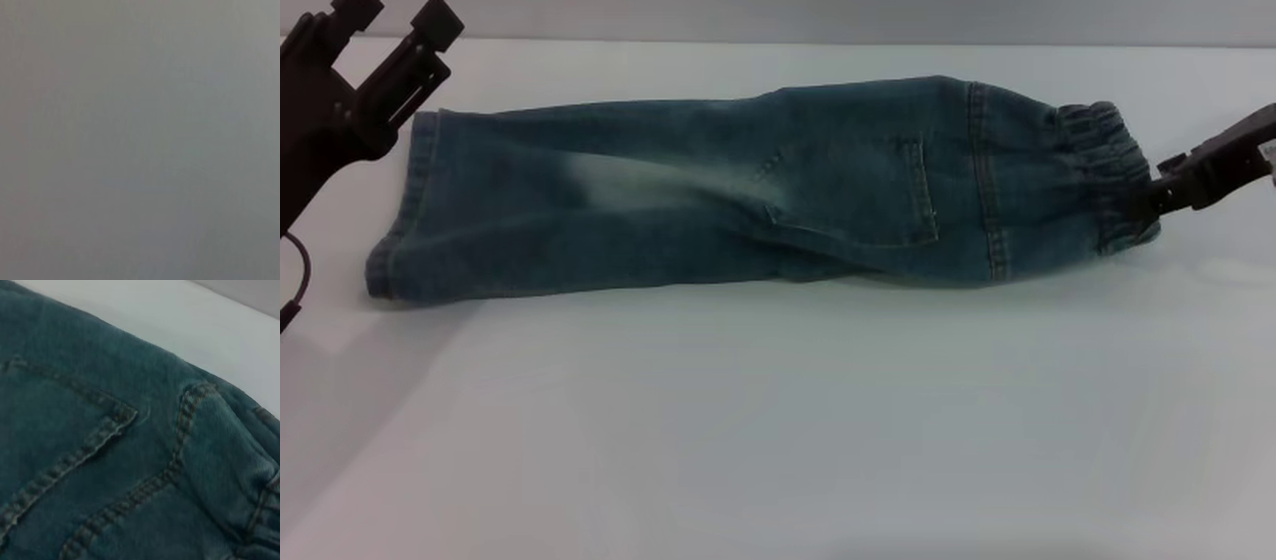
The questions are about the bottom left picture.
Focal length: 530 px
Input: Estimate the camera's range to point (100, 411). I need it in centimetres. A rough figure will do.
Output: 31 cm
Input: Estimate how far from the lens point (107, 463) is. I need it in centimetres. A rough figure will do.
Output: 29 cm
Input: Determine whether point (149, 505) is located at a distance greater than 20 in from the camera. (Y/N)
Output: N
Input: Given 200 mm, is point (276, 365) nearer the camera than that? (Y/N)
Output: N
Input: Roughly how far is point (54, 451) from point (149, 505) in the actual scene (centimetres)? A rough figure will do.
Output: 6 cm
